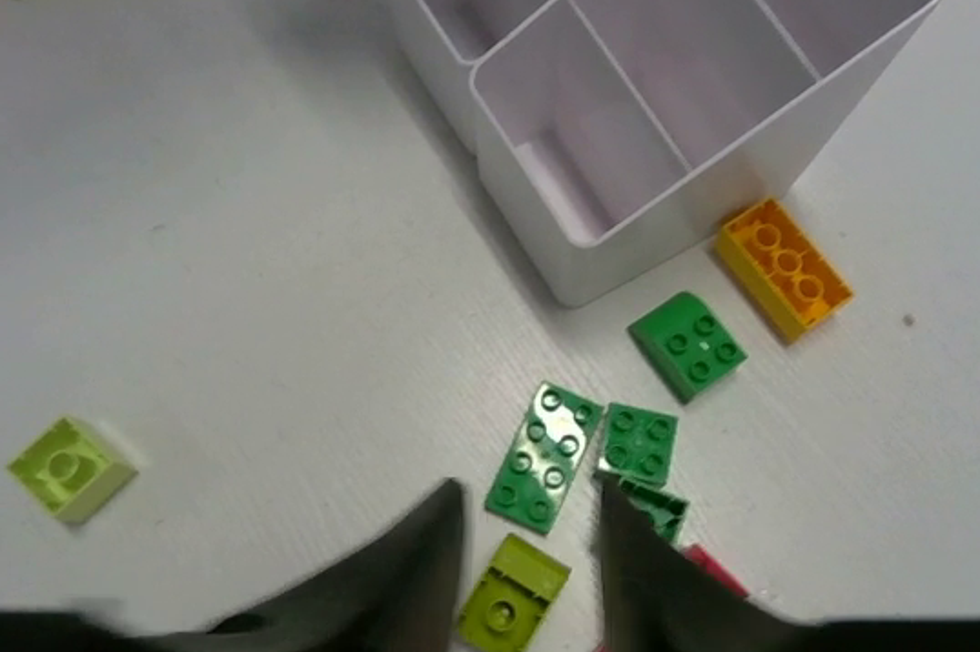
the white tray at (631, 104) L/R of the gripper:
Right
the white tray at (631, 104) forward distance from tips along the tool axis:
7.5 inches
